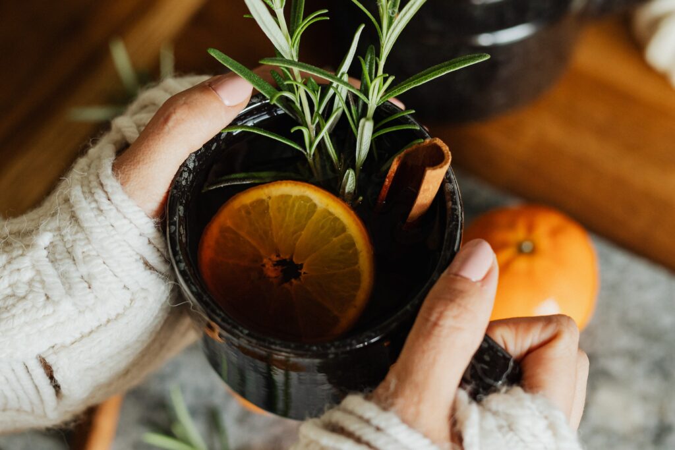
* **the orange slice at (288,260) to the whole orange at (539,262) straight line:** 13.8 centimeters
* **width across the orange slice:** 5.3 centimeters
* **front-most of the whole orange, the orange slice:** The orange slice
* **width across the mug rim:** 7.9 centimeters
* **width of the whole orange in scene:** 6.1 centimeters
